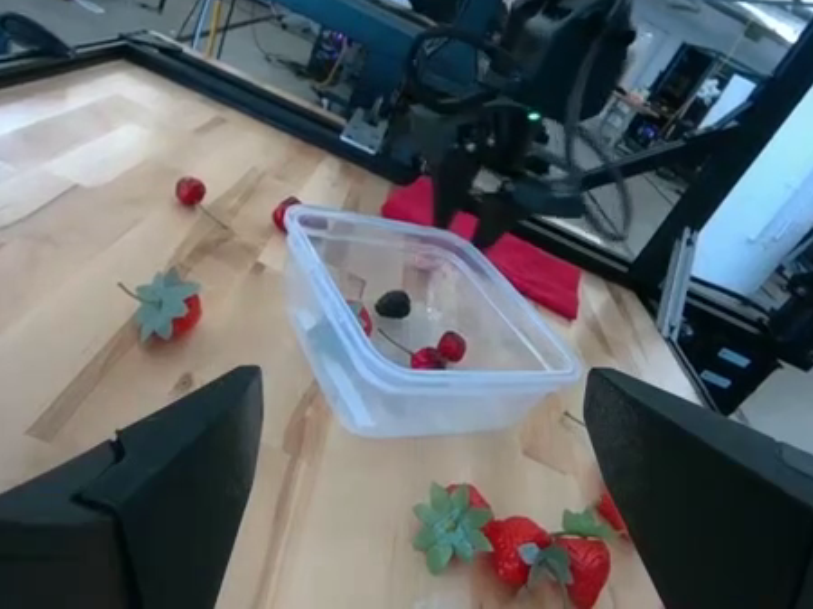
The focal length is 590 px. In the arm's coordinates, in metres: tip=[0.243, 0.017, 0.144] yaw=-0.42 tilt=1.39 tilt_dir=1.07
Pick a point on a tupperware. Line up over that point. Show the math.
Tupperware: pixel (423, 389)
Spot straight below the gripper: below the image
Gap right in the image ≈ 0.065 m
Gap up in the image ≈ 0.147 m
Image right, in the arm's axes = (cos(yaw), sin(yaw)) = (cos(-0.42), sin(-0.42)) = (0.913, -0.408)
Image up, in the arm's axes = (-sin(yaw), cos(yaw)) = (0.408, 0.913)
Move = gap right × image right + gap up × image up = 0.065 × (0.913, -0.408) + 0.147 × (0.408, 0.913) = (0.119, 0.108) m
Goal = tip + move = (0.243, 0.017) + (0.119, 0.108) = (0.362, 0.125) m
Length of the move = √(0.119² + 0.108²) = 0.161 m
Lined up before the move (within 0.02 m)? 0.161 ≥ 0.02, so no
